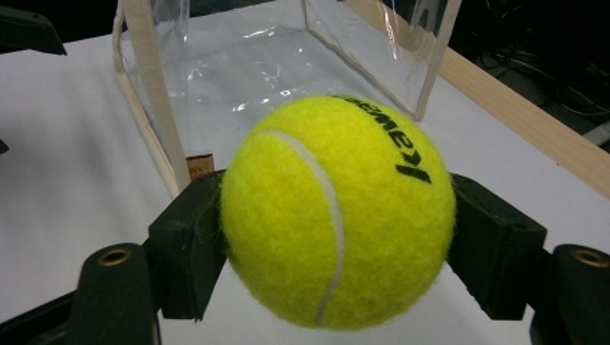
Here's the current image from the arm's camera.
how about point (292, 148), is it farther than 5 cm from the camera Answer: Yes
how about point (238, 217), is it farther than 3 cm from the camera Answer: Yes
how about point (547, 138), is it farther than 70 cm from the camera Answer: No
